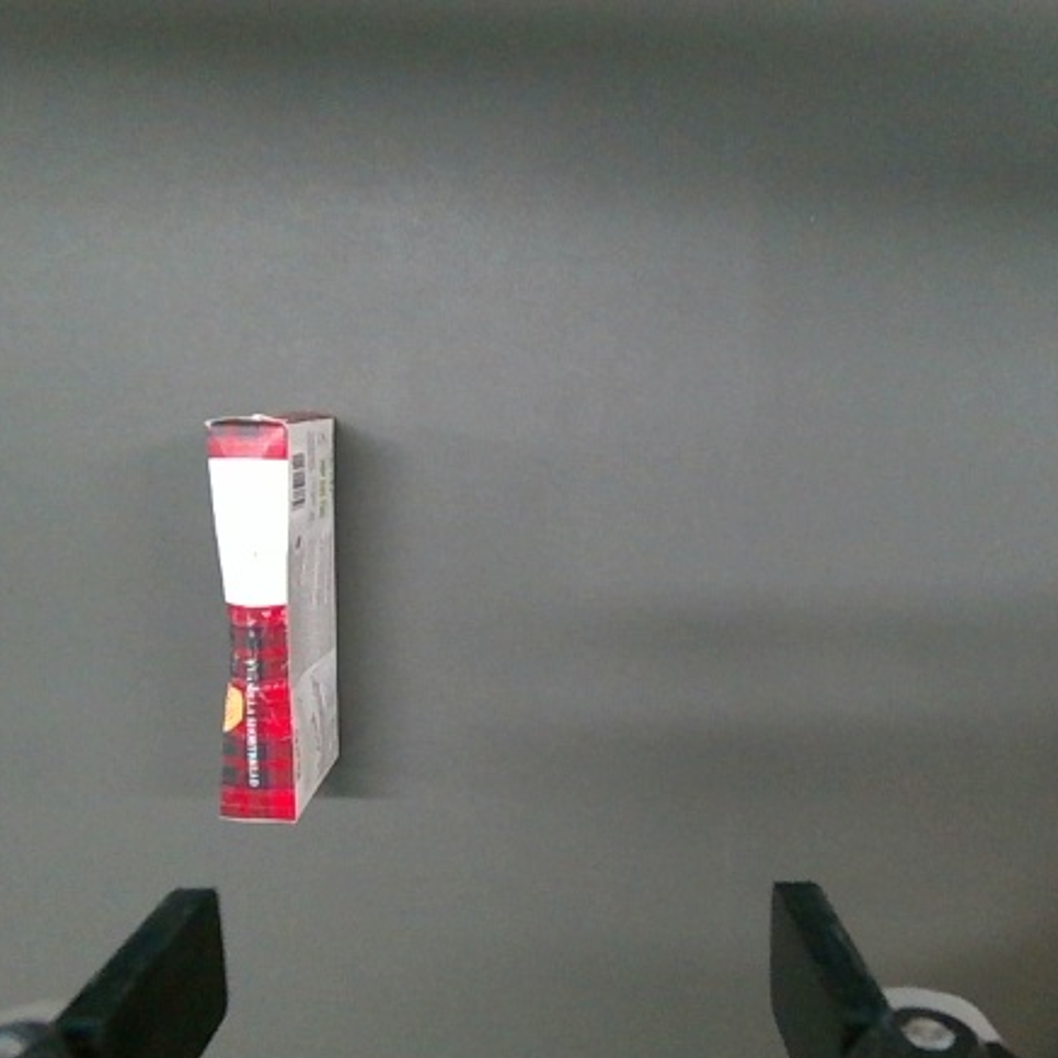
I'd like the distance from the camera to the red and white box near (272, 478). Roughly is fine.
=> 425 millimeters.
